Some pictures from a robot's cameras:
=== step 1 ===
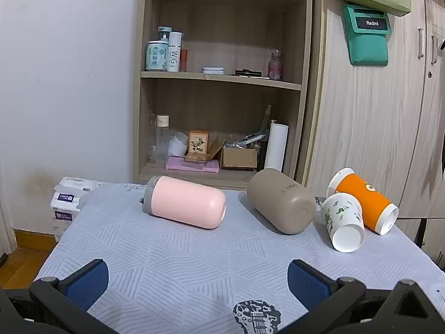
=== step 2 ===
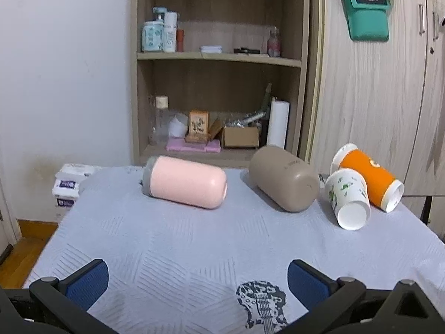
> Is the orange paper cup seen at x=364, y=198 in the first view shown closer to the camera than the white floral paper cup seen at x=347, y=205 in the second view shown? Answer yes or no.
no
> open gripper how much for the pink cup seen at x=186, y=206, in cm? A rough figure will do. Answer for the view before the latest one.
about 6 centimetres
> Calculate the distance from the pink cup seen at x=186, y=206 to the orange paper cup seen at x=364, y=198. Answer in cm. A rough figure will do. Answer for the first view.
about 32 centimetres
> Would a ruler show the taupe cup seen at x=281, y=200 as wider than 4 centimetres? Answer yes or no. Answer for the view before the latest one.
yes
